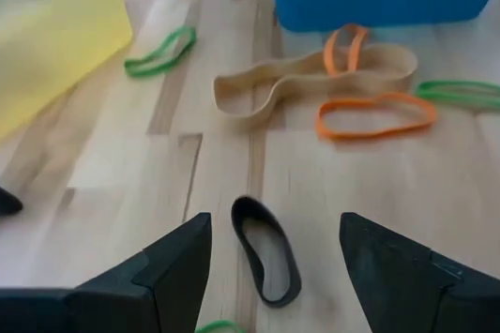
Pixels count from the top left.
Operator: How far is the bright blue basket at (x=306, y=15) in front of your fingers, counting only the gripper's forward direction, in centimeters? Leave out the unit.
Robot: 19.2
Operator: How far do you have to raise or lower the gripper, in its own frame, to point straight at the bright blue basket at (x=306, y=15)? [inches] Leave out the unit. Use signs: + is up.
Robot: 3.7
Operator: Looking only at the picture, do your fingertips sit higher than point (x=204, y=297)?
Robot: yes
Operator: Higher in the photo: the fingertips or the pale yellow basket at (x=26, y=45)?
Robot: the pale yellow basket at (x=26, y=45)
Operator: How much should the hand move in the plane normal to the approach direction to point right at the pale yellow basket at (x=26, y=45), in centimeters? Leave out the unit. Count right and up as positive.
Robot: -17.6, 6.7
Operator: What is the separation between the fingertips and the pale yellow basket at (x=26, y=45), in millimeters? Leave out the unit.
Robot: 237
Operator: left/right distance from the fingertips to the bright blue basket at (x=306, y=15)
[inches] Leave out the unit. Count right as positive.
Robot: 1.5
